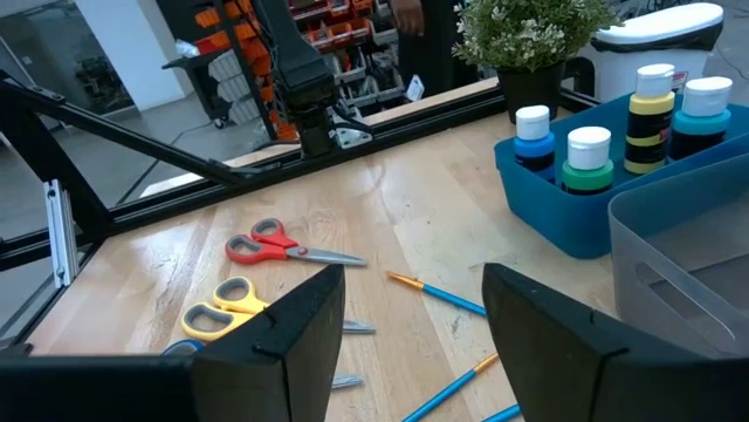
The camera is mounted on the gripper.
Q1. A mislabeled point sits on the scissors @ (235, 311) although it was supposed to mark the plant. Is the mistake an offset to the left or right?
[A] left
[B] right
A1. [A]

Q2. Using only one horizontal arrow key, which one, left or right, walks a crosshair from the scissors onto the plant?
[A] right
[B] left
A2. [A]

